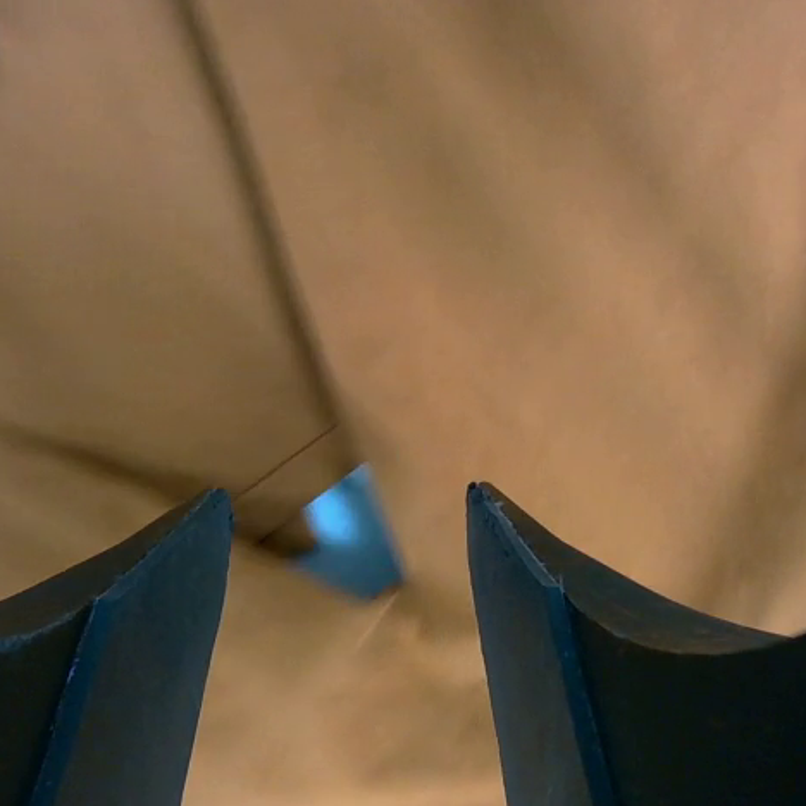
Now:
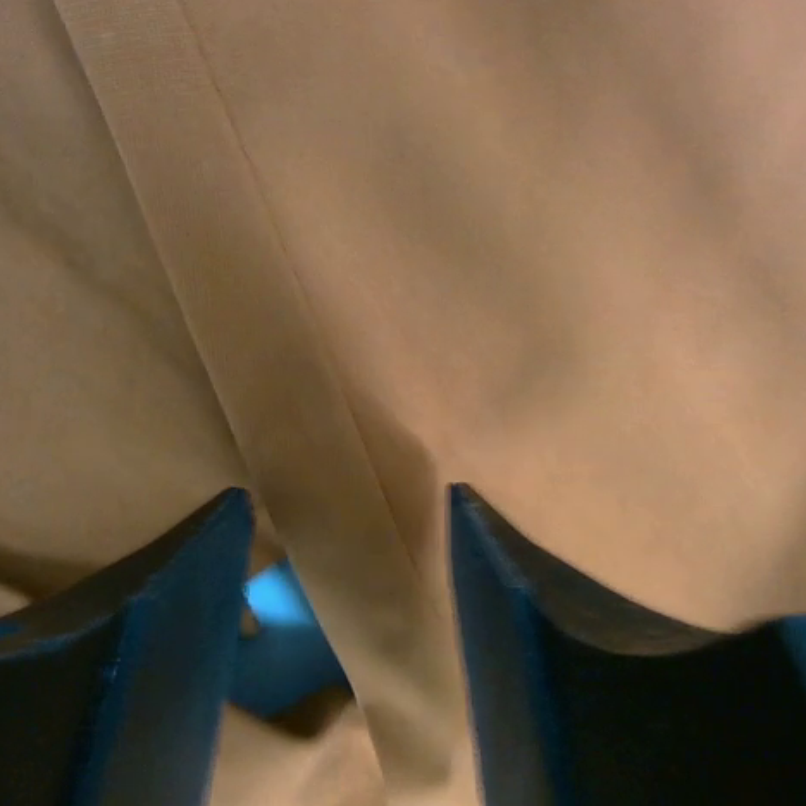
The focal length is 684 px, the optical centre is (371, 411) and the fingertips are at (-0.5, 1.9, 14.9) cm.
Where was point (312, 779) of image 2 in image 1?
[370, 645]
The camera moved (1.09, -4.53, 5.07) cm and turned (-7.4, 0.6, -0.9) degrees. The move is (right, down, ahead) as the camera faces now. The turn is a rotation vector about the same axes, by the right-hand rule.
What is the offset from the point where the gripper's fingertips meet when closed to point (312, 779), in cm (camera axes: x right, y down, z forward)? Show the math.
In image 1: (370, 645)
Lens distortion: small
Corrected for the turn = (370, 645) rotated by (7.4, -0.6, 0.9) degrees = (360, 550)
Parallax in y = 550 − 779 = -229 px
Pixels from centre = 550 − 411 = 139 px
Depth = (focal length × move down − pixels from centre × move ahead) / parallax = (684 × (-4.53) − 139 × 5.07) / (-229) = (-3098.52 − 704.73) / (-229) = -3803.25 / (-229) = 16.6 cm
Right of the camera = (x − centre x) × depth / focal length = (312 − 371) × 16.6 / 684 = -1.4 cm
Down from the camera = (y − centre y) × depth / focal length = (779 − 411) × 16.6 / 684 = 8.9 cm
Offset = (right, down, depth) − fingertips = (-1.4, 8.9, 16.6) − (-0.5, 1.9, 14.9) = (-0.9, 7.0, 1.7) cm
Would closing now pinch that exact spot? no
